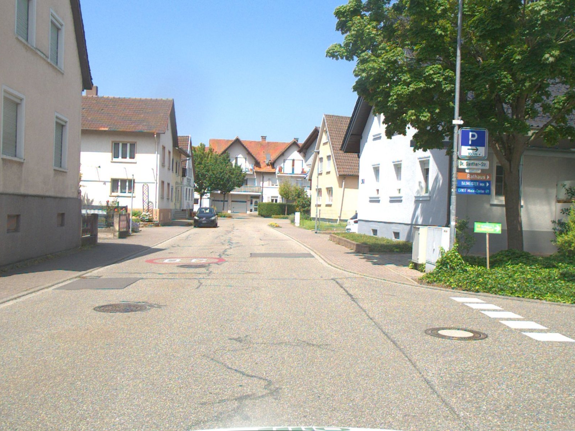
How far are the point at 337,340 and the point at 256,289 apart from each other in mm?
4349

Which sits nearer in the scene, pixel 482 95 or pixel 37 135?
pixel 37 135

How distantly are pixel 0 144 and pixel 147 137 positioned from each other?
93.3 ft

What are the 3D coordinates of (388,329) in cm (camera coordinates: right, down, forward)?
(133, 142, 766)

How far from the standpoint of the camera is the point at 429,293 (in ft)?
36.1

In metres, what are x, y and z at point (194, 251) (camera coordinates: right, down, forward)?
(-3.29, 1.23, 20.44)

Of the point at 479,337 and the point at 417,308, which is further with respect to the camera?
the point at 417,308

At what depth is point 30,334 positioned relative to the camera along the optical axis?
708 centimetres

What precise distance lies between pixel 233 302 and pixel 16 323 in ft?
10.9

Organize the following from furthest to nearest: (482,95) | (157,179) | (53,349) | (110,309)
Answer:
(157,179), (482,95), (110,309), (53,349)

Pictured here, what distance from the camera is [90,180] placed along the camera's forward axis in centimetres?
4038

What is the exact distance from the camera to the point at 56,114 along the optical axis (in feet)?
54.0

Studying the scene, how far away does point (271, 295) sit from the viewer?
10.3m

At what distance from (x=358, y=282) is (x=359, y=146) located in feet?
55.8

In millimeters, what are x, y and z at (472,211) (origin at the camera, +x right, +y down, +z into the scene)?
(6441, -147, 20450)

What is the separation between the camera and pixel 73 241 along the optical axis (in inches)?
723

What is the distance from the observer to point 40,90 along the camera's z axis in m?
15.0

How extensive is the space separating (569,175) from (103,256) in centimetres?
1654

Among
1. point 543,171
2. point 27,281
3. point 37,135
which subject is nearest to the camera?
point 27,281

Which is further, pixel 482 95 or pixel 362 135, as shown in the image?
pixel 362 135

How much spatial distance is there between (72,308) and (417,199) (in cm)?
1625

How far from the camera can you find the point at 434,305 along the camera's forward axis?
373 inches

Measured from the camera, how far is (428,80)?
1338 centimetres
